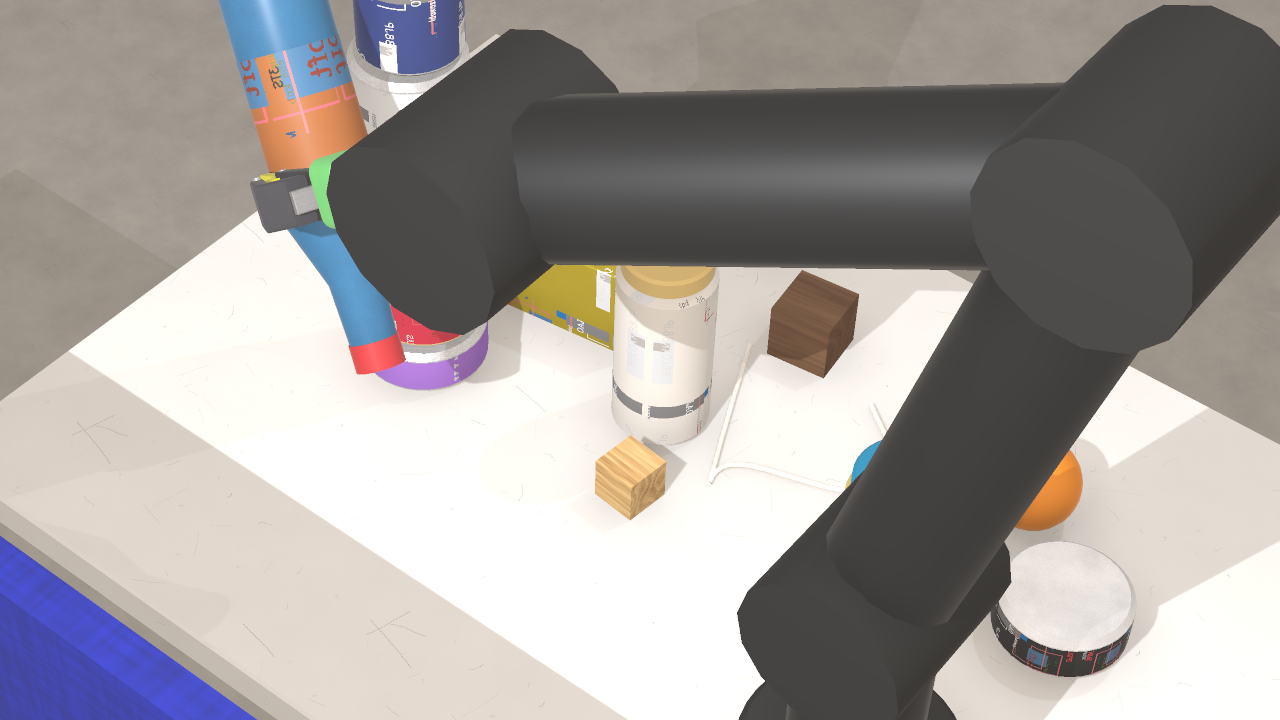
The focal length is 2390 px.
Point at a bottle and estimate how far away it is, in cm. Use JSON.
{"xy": [306, 129], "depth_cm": 133.5}
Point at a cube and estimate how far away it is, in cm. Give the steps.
Position in the image: (630, 477)
Opposite edges: (603, 456), (657, 498)
Span in the image = sqrt((657 - 603)^2 + (498 - 456)^2) = 68 px
True span ≈ 4.5 cm
Distance from the camera = focal length * true span / span in the image = 2390 * 4.5 / 68 = 158.2 cm
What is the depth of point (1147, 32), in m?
0.975
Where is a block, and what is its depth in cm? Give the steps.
Position in the image: (812, 323)
Opposite edges: (794, 364), (830, 282)
Span in the image = sqrt((830 - 794)^2 + (364 - 282)^2) = 90 px
True span ≈ 6.1 cm
Distance from the camera = focal length * true span / span in the image = 2390 * 6.1 / 90 = 162.0 cm
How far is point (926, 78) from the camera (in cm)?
302.4
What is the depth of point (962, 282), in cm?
168.2
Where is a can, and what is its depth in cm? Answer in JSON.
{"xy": [1065, 609], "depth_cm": 143.6}
